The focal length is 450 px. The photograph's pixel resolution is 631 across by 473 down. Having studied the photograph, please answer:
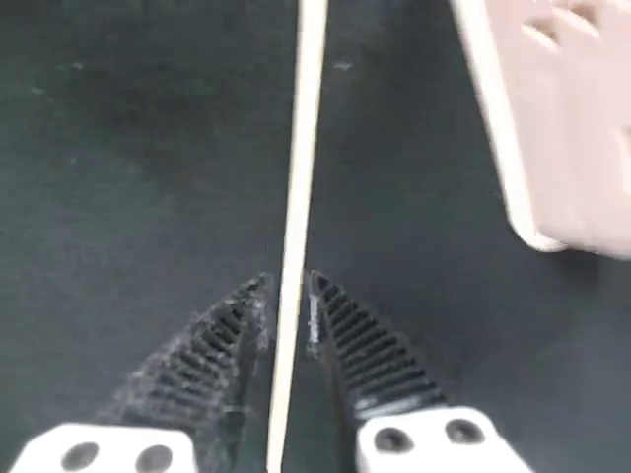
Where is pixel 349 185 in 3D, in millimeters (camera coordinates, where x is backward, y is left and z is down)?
(-173, -15, -18)

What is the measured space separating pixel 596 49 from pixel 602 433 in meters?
0.199

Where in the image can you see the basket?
(552, 128)

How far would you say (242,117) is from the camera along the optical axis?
0.157 meters

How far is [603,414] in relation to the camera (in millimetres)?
227

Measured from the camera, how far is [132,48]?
14.5 cm

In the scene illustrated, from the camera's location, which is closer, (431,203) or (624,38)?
(624,38)

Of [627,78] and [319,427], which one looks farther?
[319,427]

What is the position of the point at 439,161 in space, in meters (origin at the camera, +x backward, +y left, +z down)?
(-0.182, -0.052, -0.029)

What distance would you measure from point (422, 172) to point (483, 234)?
1.58 inches

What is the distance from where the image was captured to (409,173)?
7.04 inches

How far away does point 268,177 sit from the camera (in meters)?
0.161

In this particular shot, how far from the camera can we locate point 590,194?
0.151 m

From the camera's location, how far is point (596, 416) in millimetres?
226

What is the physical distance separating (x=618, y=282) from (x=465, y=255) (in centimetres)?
8.8

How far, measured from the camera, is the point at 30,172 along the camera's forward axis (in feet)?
0.466

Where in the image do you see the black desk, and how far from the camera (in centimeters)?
(119, 149), 14.9 centimeters

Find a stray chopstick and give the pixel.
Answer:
(303, 149)

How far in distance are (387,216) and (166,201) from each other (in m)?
0.085
